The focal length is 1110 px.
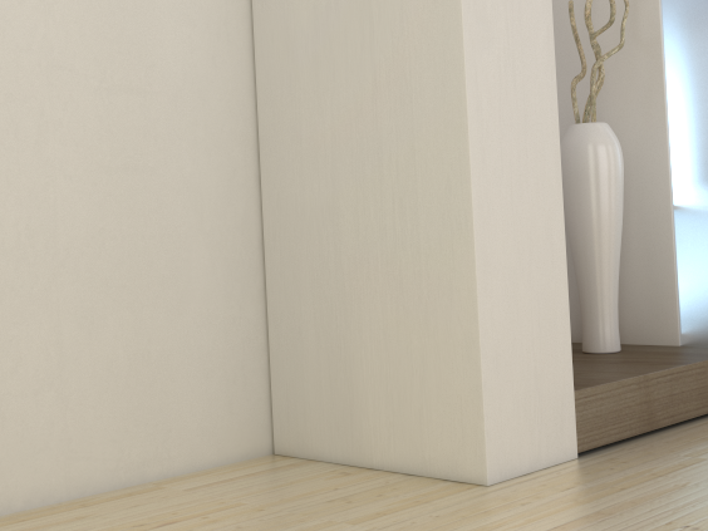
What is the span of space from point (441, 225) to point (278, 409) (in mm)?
752

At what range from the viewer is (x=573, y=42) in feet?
12.5

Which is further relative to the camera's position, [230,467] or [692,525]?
[230,467]

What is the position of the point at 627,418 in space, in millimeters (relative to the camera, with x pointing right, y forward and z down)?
(701, 2878, 392)

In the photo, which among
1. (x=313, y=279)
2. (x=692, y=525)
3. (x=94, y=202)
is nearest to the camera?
(x=692, y=525)

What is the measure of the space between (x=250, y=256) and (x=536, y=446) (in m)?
0.89

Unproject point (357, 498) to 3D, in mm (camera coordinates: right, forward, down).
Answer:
(7, 2418, 500)

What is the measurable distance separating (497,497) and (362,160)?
0.86 meters

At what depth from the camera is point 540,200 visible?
2.64 meters

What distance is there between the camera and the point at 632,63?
11.9 feet

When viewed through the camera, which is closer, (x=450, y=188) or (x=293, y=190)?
(x=450, y=188)

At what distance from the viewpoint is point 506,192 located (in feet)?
8.34

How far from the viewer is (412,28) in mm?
2553

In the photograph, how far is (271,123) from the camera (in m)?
2.92

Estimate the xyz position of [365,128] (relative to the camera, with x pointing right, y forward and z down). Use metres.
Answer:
(0.03, 2.67, -0.33)

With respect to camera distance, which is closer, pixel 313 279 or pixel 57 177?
pixel 57 177

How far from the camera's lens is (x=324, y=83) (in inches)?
109

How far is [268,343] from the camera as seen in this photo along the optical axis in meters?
2.98

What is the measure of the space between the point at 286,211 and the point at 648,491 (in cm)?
114

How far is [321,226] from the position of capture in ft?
9.19

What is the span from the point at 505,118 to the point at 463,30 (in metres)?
0.23

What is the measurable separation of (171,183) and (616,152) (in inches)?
57.2

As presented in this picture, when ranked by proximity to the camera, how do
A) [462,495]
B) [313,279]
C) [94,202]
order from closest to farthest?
[462,495] → [94,202] → [313,279]
